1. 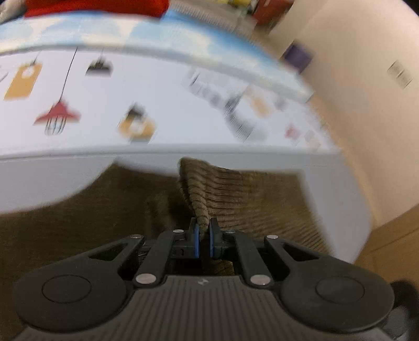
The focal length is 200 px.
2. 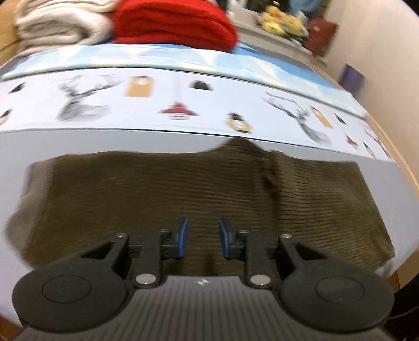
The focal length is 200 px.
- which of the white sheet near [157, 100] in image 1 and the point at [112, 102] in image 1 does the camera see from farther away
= white sheet near [157, 100] in image 1
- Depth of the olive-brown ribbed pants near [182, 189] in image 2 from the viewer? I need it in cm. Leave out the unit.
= 25.1
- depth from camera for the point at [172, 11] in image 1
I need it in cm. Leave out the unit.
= 70.5
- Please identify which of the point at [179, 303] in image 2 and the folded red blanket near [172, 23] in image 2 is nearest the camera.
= point at [179, 303] in image 2
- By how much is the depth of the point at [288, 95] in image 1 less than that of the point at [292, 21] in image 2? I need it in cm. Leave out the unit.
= 27.3
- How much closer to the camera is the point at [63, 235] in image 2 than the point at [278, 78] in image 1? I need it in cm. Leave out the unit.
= 69.1
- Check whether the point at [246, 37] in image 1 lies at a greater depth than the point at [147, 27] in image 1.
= Yes
